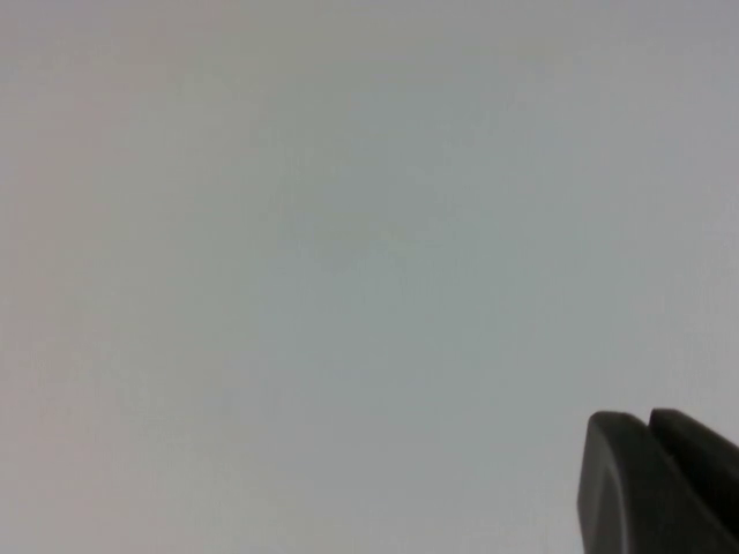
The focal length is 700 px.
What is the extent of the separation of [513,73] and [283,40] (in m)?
0.13

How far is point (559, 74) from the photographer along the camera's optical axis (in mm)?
381

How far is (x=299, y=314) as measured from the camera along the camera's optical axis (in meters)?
0.37

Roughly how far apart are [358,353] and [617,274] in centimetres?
14.0

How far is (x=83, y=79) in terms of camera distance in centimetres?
39.7

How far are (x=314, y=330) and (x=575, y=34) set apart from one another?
8.43 inches

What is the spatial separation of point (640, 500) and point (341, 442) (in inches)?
11.29

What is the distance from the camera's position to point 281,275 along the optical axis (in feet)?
1.23

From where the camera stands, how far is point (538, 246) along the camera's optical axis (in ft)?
1.21

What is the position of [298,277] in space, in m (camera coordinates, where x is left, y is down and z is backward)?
(0.040, -0.003, -0.375)

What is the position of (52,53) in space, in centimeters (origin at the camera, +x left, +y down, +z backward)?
(18.1, -13.0, -40.0)

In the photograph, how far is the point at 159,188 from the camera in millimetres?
386

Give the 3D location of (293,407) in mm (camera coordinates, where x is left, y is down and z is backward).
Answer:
(41, 65, -367)

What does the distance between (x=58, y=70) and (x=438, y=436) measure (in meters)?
0.29

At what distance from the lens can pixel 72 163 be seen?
0.39 metres

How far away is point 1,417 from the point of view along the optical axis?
37.7 centimetres

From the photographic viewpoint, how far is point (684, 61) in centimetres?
37.9

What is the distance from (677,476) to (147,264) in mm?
335
